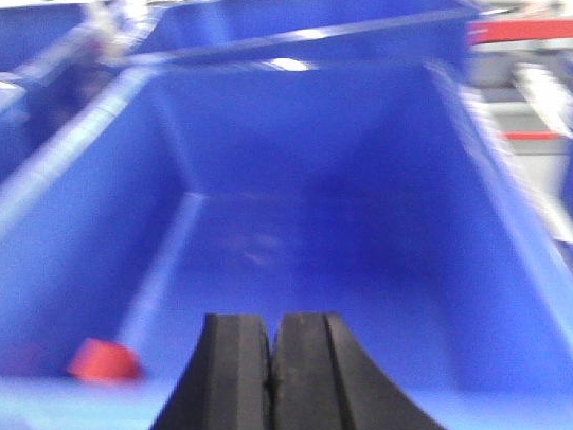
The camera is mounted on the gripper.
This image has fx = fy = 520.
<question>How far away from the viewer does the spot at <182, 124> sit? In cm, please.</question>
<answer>64.1 cm</answer>
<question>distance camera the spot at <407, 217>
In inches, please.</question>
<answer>24.6 in</answer>
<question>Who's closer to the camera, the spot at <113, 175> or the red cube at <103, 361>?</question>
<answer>the red cube at <103, 361></answer>
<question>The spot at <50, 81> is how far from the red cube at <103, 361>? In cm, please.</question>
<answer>40.3 cm</answer>
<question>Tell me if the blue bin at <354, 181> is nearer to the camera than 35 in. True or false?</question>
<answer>true</answer>
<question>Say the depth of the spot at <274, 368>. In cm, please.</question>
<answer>9.5 cm</answer>
